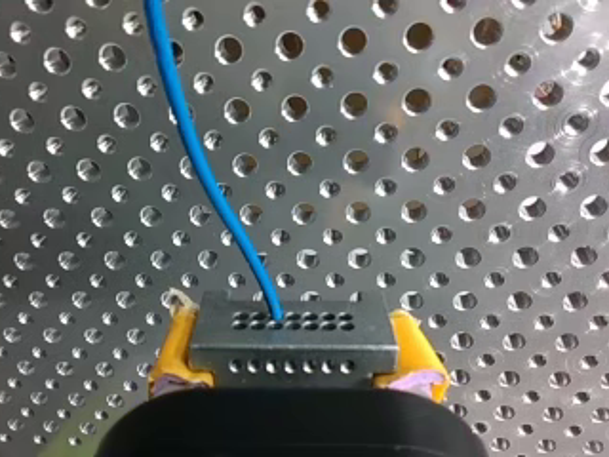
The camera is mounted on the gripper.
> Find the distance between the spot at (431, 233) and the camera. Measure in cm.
approx. 21.3 cm
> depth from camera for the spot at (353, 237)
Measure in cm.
approx. 21.7 cm
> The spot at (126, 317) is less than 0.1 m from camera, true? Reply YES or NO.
NO
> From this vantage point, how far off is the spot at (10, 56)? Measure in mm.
approx. 194 mm
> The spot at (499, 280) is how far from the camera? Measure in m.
approx. 0.221 m
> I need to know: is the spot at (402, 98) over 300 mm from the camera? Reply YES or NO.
NO
